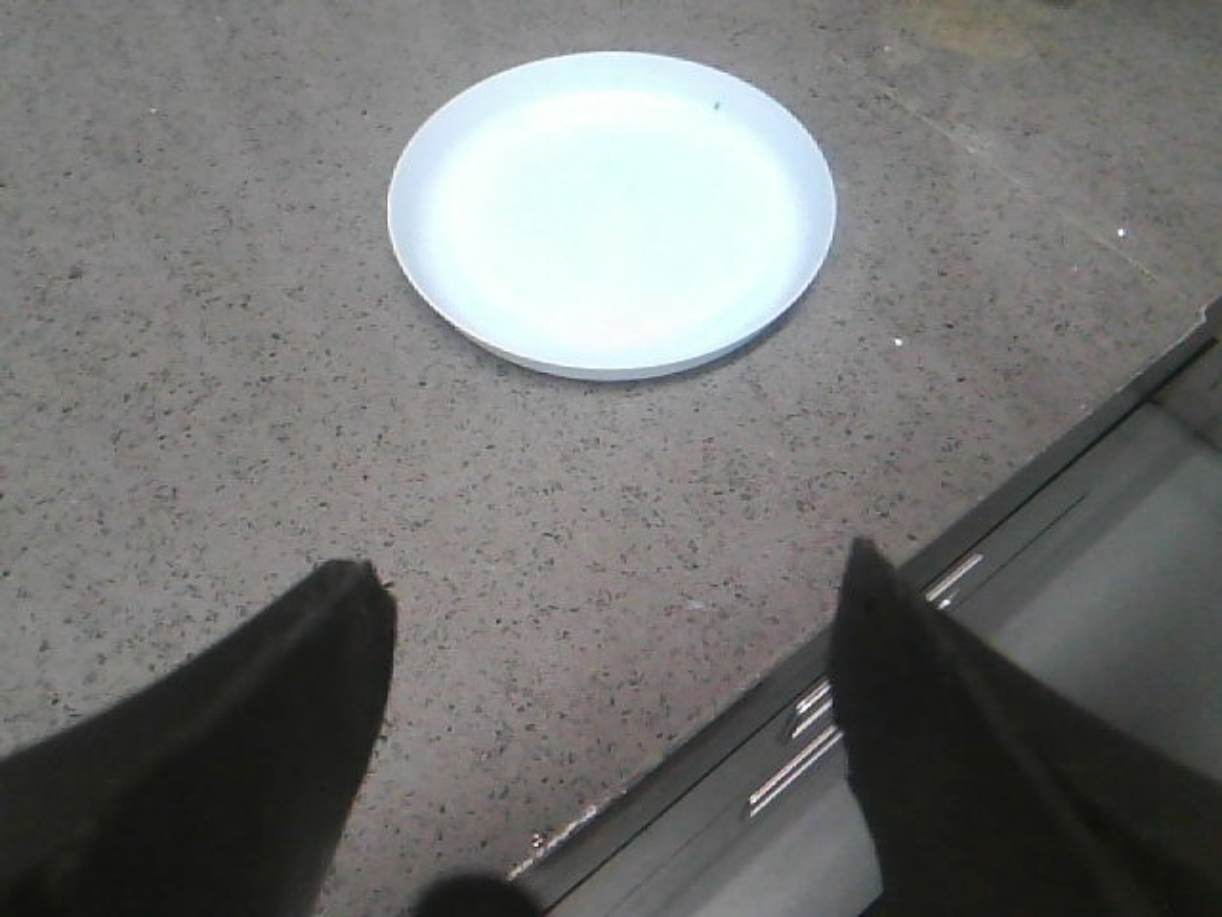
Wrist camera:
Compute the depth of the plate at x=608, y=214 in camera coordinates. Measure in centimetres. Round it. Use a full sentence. From the lens, the plate at x=608, y=214 is about 40cm away.
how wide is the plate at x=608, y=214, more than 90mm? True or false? True.
